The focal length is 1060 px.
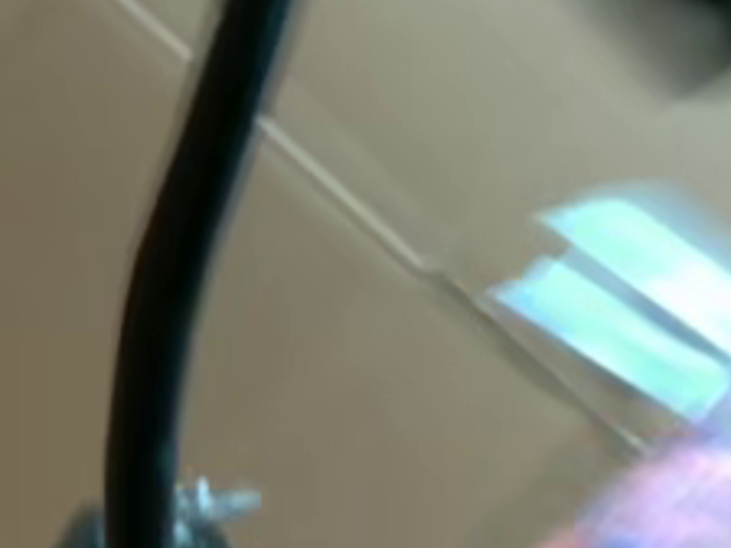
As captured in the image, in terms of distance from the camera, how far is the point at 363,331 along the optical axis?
87.5cm

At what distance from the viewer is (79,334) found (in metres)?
0.851

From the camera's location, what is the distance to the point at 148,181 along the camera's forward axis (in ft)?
2.734

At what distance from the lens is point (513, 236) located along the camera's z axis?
0.875m

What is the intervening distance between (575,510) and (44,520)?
0.436 m

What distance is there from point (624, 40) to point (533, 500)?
1.224 ft

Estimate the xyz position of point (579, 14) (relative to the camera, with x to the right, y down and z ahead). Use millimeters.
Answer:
(160, -200, 846)

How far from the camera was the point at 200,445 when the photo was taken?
34.58 inches

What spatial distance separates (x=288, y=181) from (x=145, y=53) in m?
0.152

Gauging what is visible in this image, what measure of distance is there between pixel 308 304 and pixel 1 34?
0.329m

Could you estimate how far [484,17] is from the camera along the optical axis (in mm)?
840

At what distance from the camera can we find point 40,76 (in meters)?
0.808

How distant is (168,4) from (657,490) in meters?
0.562

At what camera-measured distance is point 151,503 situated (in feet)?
0.269

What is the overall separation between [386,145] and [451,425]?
0.766ft

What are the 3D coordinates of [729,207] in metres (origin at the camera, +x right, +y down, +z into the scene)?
(0.276, -0.054, 0.889)

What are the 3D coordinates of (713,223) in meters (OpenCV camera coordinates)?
(0.264, -0.042, 0.890)

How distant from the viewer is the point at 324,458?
0.891m
